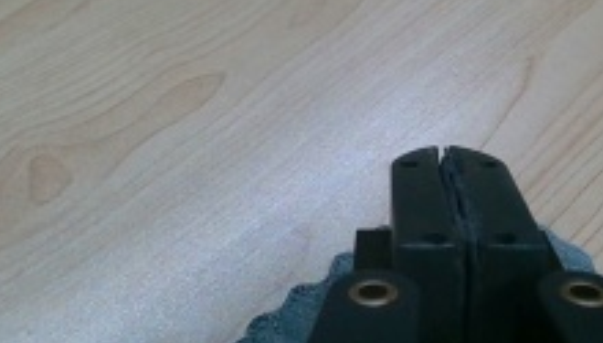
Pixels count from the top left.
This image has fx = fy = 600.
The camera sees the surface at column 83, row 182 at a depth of 0.176 m.
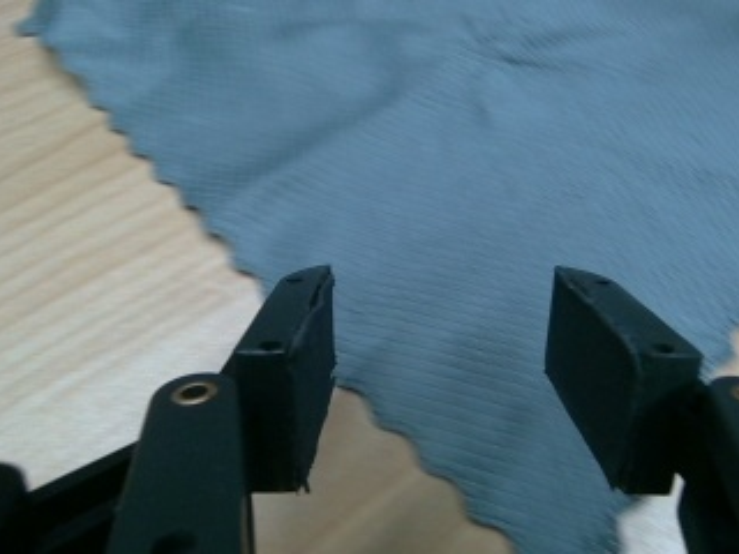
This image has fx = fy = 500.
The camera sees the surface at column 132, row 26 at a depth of 0.183 m.
